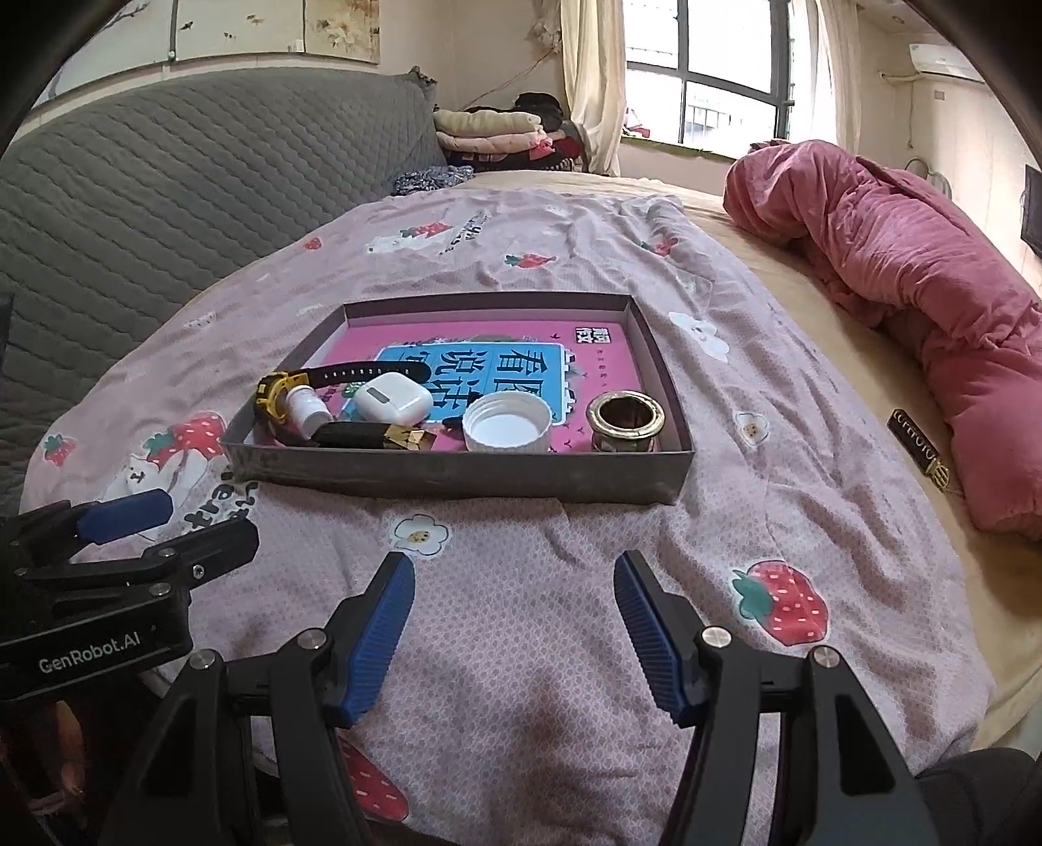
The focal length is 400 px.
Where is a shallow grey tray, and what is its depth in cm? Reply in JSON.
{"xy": [455, 478], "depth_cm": 21.7}
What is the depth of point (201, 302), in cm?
50.6
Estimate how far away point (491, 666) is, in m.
0.16
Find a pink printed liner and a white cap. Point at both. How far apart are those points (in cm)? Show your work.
Pink printed liner: pixel (469, 339), depth ~ 35.5 cm
White cap: pixel (508, 423), depth ~ 23.0 cm
Difference in the image plane ~ 9.7 cm
Depth difference = 35.5 - 23.0 = 12.5 cm
Straight-line distance = sqrt(difference in the image plane**2 + depth difference**2) = sqrt(9.7**2 + 12.5**2) = 15.8 cm
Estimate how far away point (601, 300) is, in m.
0.36
